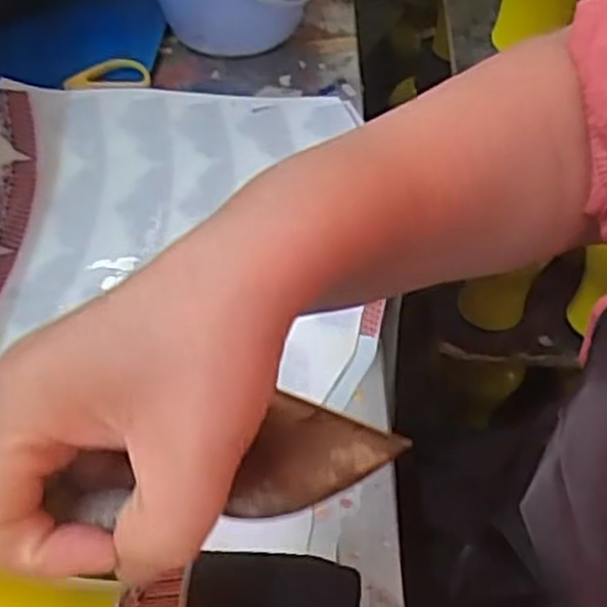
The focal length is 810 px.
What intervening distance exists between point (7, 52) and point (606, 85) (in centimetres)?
49.3

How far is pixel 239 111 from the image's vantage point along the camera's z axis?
0.595 m

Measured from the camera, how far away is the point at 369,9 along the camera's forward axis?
972 millimetres

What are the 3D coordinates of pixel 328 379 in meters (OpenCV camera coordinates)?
(0.014, 0.042, 0.434)

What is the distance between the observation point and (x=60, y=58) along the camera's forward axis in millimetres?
672

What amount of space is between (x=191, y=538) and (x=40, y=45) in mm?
549

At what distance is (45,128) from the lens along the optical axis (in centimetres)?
57.4

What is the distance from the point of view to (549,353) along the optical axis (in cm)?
83.2

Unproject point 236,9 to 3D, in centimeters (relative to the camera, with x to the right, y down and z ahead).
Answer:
(-4.8, -21.0, 59.7)

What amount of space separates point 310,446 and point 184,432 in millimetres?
46

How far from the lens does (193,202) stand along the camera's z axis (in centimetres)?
54.4

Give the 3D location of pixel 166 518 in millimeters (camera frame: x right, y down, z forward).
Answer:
(-37, 59, 215)

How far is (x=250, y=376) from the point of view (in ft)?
0.732

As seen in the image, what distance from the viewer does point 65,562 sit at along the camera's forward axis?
8.76 inches

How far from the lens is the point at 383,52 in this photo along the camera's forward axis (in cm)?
129.5

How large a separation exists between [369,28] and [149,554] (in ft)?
2.899
